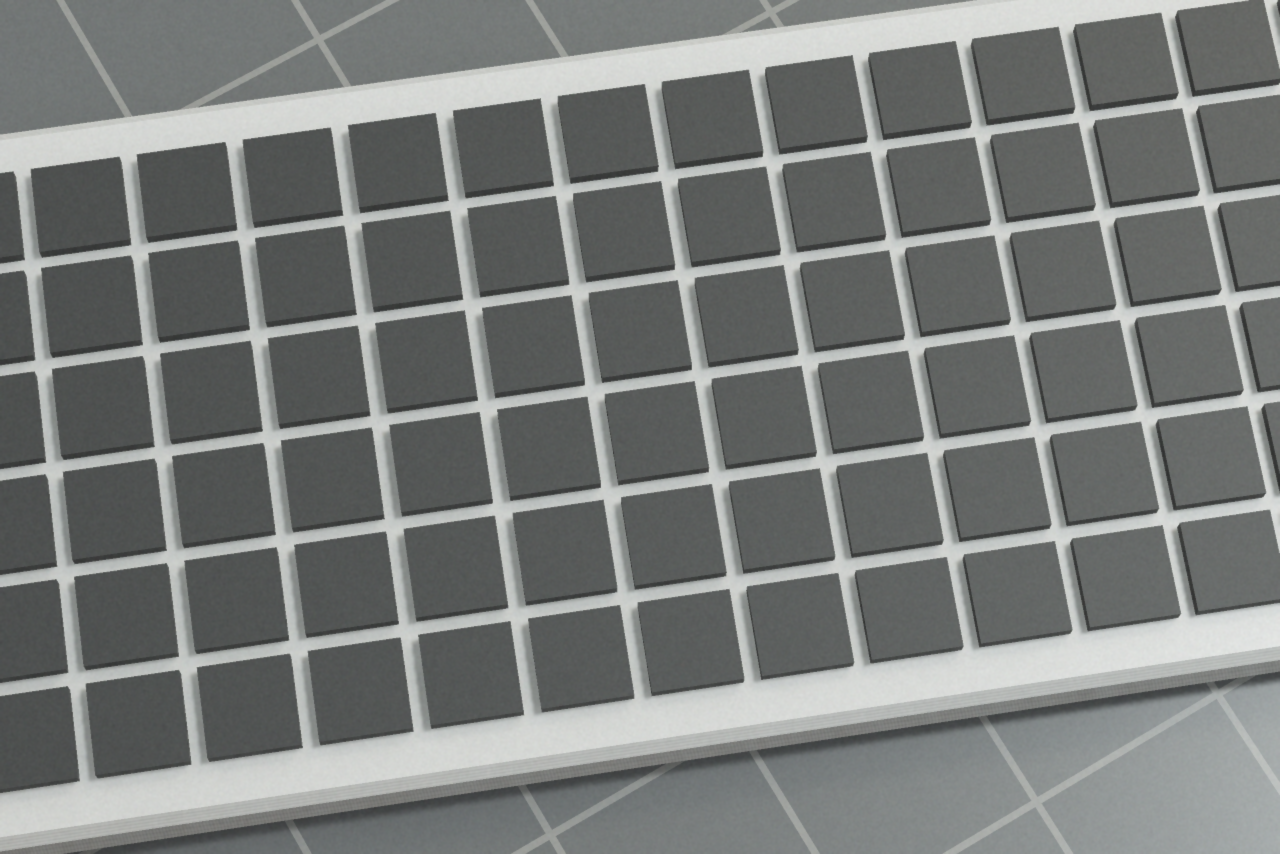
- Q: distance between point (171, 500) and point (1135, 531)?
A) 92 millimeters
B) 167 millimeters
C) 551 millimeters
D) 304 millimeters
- B
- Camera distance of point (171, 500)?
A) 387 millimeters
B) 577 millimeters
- B
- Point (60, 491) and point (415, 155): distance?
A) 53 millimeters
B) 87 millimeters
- B
